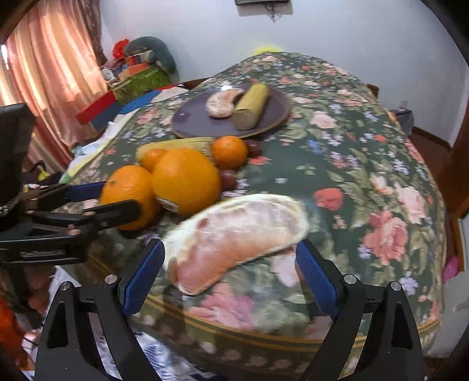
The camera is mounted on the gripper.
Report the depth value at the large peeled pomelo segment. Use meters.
Its depth is about 0.126 m.
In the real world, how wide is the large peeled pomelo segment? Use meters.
0.049 m or so.
